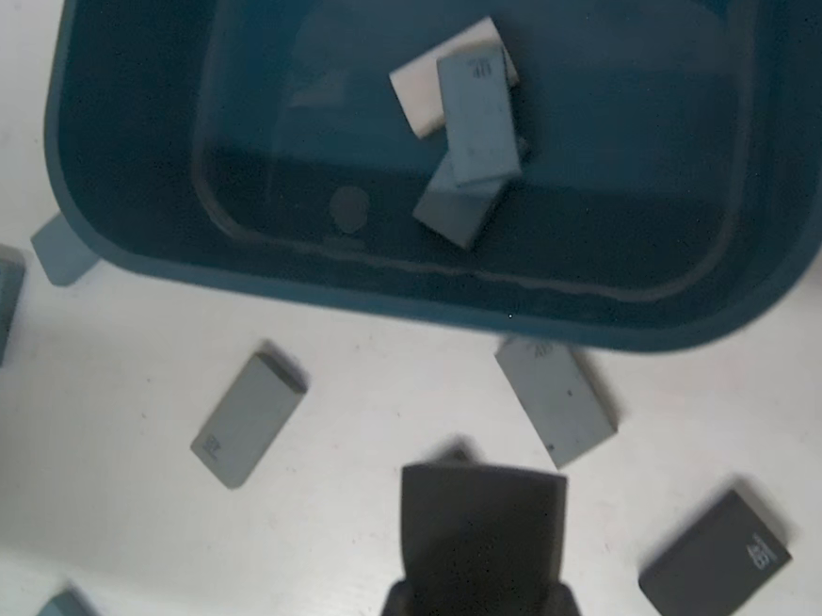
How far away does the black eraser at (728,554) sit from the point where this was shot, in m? Its depth is about 0.208 meters.
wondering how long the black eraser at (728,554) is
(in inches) About 1.8 inches, I think.
